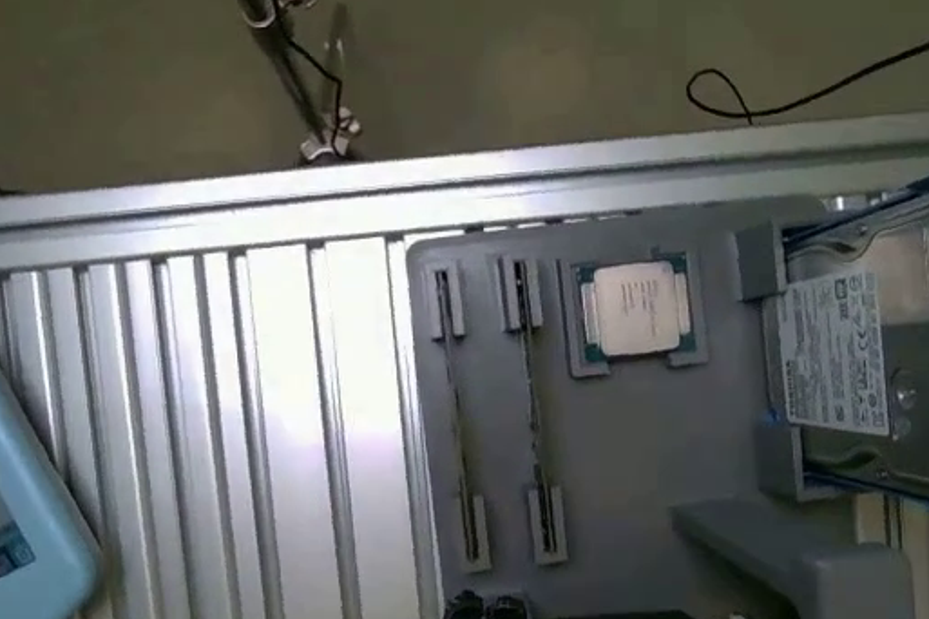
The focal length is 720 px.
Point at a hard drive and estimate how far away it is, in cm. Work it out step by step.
Location: (882, 330)
Edges: (883, 207), (883, 487)
Apparent size = 487 - 207 = 280 px
True size ~ 10.2 cm
Distance from the camera = focal length * true size / apparent size = 720 * 10.2 / 280 = 26.2 cm
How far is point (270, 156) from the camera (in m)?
1.180
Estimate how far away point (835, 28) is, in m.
1.152
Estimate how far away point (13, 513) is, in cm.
31.9
